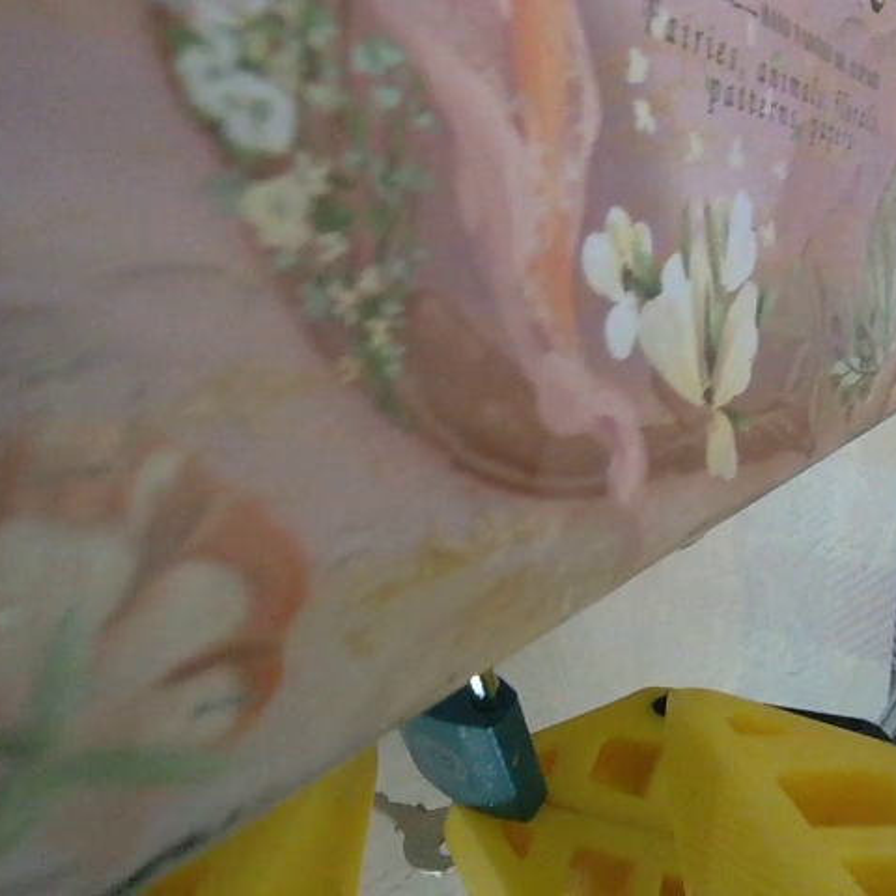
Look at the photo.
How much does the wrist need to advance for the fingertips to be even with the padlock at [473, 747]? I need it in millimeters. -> 9 millimeters
